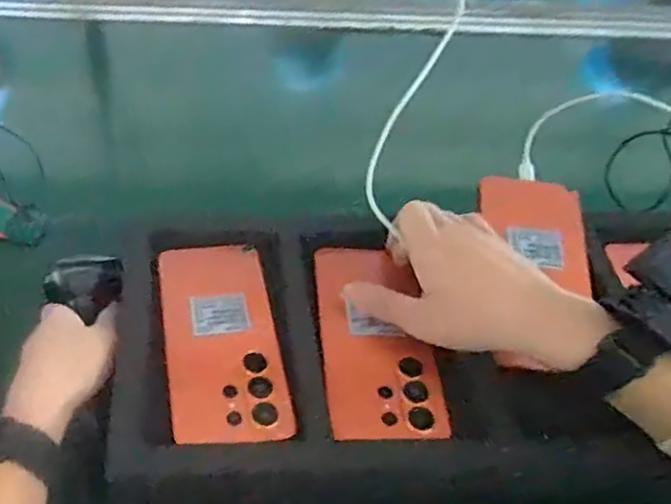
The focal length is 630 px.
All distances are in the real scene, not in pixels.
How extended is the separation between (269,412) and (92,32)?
134.9 centimetres

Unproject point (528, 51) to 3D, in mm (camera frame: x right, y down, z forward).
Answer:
(366, -380, 1428)

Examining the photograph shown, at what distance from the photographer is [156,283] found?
1.499 ft

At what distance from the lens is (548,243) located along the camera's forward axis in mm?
528

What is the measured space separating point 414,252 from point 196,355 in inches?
6.45

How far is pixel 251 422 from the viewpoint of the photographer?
38.8cm

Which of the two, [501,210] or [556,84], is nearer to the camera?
[501,210]

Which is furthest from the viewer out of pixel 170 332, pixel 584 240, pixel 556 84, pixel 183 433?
pixel 556 84

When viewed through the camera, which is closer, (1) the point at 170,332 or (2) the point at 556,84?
(1) the point at 170,332

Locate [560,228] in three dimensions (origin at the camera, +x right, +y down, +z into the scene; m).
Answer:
(0.168, -0.012, 0.536)

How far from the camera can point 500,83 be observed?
154.4 cm

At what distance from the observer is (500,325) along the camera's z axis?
410mm

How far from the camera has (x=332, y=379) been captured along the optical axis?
42.4 centimetres

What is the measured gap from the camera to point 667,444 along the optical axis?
393mm

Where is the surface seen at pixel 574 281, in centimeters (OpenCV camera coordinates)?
(17.4, 2.8, 51.9)

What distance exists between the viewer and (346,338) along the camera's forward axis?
454 mm

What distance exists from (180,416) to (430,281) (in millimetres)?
185

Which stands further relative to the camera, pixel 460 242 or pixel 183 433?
pixel 460 242

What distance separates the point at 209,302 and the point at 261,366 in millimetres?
66

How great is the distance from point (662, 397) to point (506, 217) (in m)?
0.199

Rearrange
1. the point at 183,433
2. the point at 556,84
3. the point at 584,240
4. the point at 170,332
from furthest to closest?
the point at 556,84 → the point at 584,240 → the point at 170,332 → the point at 183,433

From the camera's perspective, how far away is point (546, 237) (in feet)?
1.740
